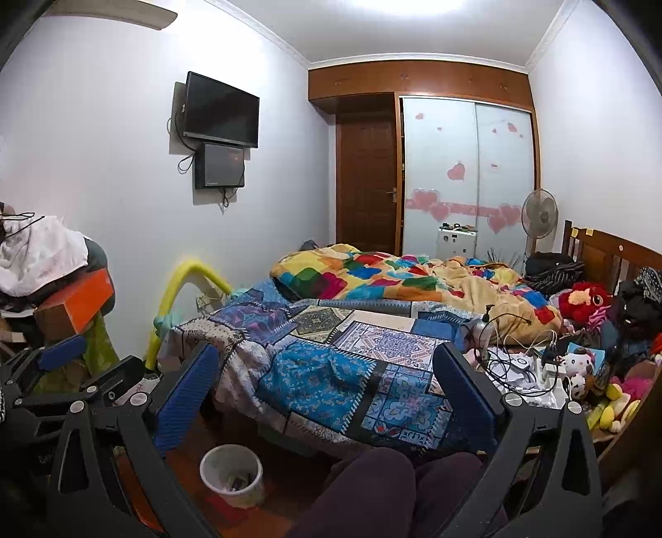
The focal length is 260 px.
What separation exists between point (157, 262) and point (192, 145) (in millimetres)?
722

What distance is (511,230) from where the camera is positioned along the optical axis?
2029 millimetres

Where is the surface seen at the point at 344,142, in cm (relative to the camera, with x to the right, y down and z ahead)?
(28.0, -171.0, 302.2)

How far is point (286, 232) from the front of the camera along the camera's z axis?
2.44 meters

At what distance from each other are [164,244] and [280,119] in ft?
5.17

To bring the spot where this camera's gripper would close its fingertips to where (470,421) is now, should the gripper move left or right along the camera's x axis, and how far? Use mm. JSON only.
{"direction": "right", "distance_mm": 62}

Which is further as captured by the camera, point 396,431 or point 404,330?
point 404,330

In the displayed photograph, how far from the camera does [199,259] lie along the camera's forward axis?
1459 millimetres

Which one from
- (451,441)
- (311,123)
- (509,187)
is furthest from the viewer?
(311,123)

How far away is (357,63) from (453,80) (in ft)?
3.41

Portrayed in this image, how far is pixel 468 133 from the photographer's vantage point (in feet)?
6.33

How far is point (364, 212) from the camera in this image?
3196 millimetres

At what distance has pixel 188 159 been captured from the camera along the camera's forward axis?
4.083 ft

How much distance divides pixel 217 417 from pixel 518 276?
69.16 inches

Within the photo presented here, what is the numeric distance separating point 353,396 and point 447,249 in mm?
1845

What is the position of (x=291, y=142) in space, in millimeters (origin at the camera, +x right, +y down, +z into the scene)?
(-308, -1288, 2260)

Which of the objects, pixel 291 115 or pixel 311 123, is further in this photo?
pixel 311 123

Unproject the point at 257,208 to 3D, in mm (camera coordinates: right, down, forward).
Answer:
(-525, -524, 1949)

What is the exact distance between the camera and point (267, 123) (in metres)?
1.86

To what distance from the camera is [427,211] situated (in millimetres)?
2320

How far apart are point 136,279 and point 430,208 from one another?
2452 mm

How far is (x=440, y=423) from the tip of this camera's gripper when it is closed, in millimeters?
516

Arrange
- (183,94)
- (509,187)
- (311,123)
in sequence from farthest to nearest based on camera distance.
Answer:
(311,123), (509,187), (183,94)

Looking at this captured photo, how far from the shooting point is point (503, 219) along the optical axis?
6.678 ft

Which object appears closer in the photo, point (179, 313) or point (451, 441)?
point (451, 441)

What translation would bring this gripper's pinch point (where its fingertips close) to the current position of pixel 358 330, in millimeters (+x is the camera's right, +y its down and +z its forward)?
(107, 135, 639)

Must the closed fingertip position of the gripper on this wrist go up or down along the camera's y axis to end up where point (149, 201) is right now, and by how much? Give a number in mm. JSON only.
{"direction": "up", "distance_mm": 411}
